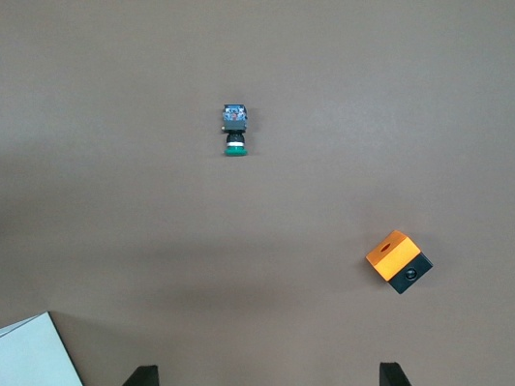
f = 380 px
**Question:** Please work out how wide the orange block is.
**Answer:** 6.9 centimeters

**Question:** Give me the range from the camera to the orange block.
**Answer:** 58.6 centimeters

